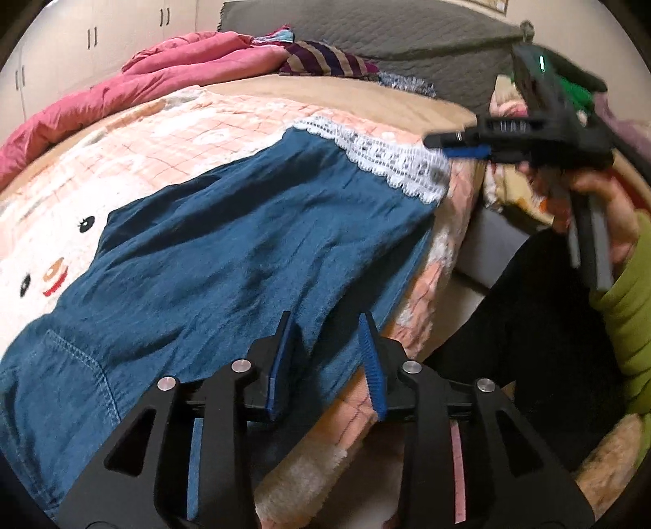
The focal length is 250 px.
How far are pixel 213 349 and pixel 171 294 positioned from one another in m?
0.05

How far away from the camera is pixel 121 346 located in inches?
4.20

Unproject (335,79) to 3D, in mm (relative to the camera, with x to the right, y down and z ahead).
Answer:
(42, -711, 799)

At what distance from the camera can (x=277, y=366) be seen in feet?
0.27

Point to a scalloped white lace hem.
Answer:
(390, 162)

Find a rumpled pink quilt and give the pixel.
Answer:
(134,89)

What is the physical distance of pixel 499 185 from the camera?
1.810 feet

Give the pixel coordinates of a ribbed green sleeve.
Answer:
(627,309)

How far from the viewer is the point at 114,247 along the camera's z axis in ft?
0.48

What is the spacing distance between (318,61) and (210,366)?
114.0 centimetres

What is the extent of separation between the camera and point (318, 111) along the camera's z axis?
0.41m

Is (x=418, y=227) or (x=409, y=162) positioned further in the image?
(x=409, y=162)

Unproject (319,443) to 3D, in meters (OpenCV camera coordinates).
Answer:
(-0.003, 0.102, 0.112)

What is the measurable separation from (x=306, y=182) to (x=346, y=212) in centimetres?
4.9

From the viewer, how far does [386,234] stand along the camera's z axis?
0.19 metres

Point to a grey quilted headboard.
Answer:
(407,36)

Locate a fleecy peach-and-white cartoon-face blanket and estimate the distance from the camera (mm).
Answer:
[228,121], 365 mm

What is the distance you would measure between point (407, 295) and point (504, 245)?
0.65 metres

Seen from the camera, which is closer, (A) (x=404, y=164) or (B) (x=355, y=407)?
(B) (x=355, y=407)

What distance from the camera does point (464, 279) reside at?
78.6 centimetres

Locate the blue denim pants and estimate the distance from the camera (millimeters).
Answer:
(228,252), 163 millimeters

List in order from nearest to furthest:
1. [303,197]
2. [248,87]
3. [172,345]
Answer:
[172,345]
[303,197]
[248,87]

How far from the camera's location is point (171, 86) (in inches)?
23.55
